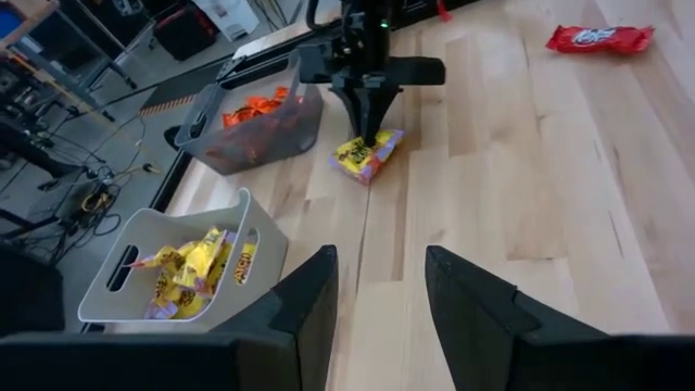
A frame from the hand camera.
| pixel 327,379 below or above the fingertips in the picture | below |
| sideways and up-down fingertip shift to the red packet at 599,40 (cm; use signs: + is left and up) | (-23.9, 8.5) |
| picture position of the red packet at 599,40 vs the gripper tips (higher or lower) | higher |
